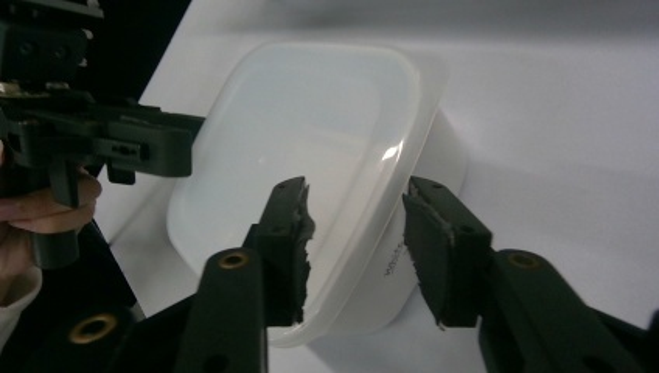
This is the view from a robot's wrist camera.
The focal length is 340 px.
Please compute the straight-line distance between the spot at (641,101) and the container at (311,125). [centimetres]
12.1 centimetres
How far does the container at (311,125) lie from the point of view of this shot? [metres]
0.130 metres
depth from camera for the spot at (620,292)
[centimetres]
11.1 centimetres
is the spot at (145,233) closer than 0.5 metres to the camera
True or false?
true
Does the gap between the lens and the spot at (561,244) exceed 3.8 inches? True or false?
true
